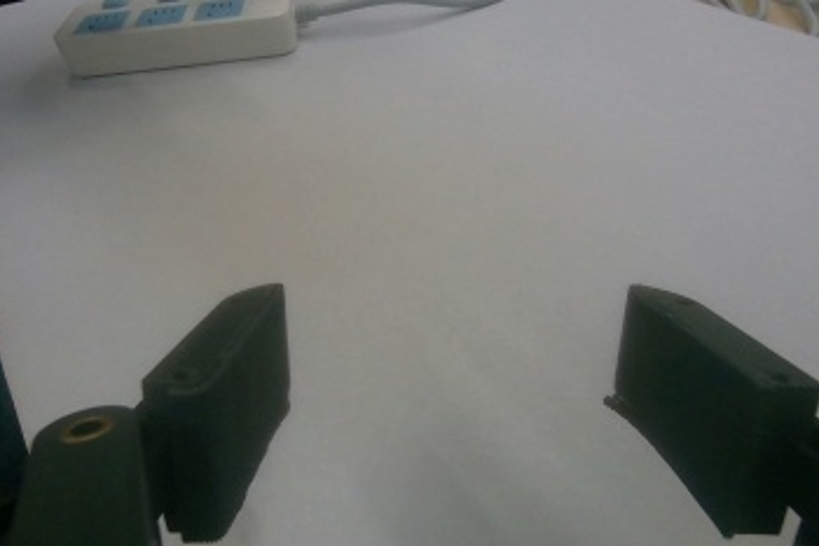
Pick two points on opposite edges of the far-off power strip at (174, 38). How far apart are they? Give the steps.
True size ≈ 16.3 cm
Edges: (54, 38), (296, 38)
Size in the image = 296 − 54 = 242 px
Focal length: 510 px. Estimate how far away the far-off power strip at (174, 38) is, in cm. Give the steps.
Depth = focal length × true size / size in the image = 510 × 16.3 / 242 = 34.4 cm
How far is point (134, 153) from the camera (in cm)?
29.9
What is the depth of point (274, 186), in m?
0.271
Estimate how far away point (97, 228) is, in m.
0.258
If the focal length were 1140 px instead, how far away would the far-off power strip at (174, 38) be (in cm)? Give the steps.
Depth = focal length × true size / size in the image = 1140 × 16.3 / 242 = 76.8 cm
